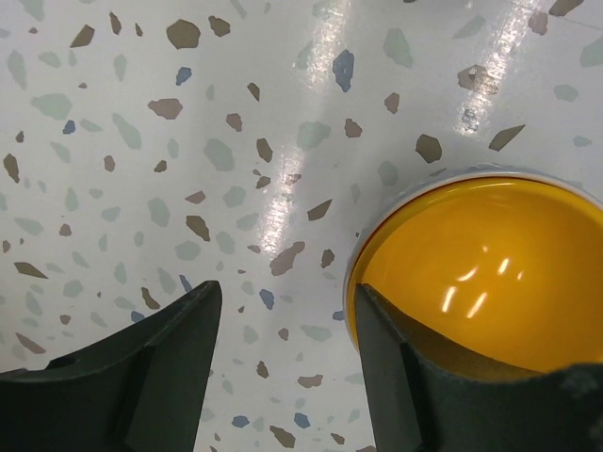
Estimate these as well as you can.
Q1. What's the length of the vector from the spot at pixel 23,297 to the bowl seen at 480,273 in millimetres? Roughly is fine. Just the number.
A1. 326

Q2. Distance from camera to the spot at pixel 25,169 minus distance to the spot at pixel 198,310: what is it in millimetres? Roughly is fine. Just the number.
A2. 127

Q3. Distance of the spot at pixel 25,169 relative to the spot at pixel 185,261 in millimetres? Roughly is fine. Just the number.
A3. 122

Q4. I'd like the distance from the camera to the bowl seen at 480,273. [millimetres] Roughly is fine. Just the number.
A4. 168

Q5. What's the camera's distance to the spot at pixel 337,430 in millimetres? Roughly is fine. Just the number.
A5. 279

